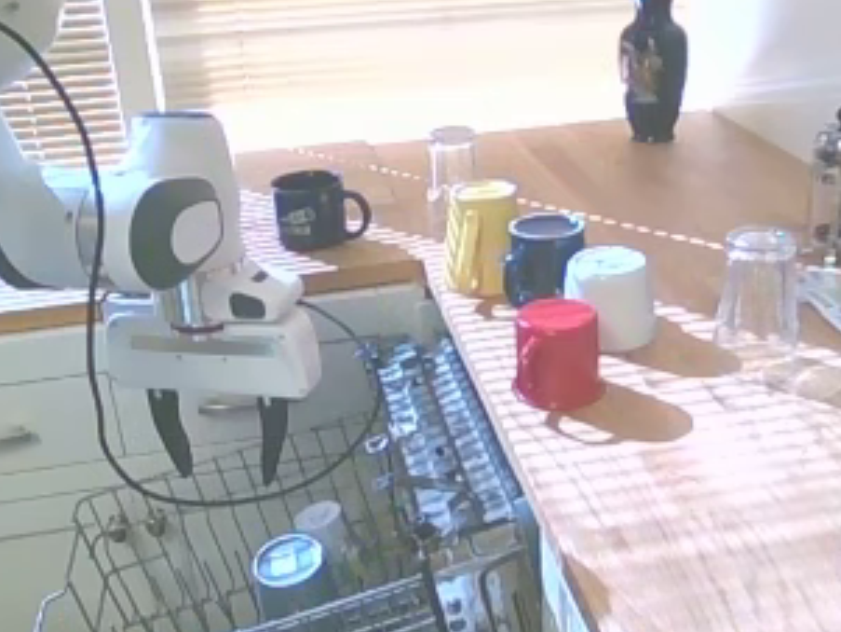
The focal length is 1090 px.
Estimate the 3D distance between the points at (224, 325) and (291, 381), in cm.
7.7
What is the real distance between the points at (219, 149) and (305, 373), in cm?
20.7
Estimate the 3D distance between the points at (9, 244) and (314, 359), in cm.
27.2
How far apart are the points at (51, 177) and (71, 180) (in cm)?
2.0
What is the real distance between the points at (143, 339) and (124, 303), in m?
0.038
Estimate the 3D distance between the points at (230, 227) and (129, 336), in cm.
15.2
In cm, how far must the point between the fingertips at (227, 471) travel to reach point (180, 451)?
4.8
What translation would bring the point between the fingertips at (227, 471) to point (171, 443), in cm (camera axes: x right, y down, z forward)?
-5.1, -2.8, -0.9
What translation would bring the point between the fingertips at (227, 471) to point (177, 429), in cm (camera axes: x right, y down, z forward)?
-4.4, -4.2, -1.7
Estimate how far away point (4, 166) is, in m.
0.826
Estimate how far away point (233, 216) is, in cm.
93.5
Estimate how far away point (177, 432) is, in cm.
102.5
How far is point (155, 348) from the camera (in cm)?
98.8
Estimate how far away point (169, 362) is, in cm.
98.9
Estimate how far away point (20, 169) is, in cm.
84.9
